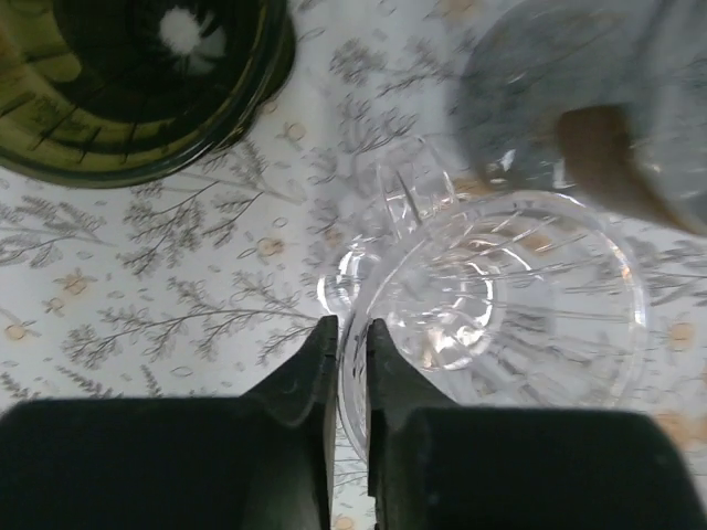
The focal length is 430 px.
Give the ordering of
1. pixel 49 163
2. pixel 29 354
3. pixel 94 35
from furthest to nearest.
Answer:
pixel 29 354 → pixel 94 35 → pixel 49 163

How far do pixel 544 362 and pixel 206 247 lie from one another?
0.180m

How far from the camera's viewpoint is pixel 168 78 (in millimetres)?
173

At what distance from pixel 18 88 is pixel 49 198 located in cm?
8.5

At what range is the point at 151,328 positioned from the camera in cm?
21.6

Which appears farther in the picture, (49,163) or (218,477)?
(49,163)

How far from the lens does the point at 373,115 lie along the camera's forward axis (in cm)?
18.9

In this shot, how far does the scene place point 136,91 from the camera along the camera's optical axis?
0.507 feet

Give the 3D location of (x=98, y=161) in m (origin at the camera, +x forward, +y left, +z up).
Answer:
(0.117, 0.070, 0.029)

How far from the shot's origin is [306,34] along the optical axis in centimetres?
17.8

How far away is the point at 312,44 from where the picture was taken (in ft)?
0.589

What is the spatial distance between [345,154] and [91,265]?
0.435ft

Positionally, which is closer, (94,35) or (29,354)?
(94,35)

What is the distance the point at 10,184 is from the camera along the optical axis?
19.2cm

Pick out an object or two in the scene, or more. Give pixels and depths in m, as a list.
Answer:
- dripper [497,298]: 0.206 m

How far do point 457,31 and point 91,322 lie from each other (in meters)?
0.219

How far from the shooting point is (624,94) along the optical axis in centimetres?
19.1

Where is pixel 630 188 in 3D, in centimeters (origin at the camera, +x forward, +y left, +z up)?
(10.5, -6.8, 2.0)
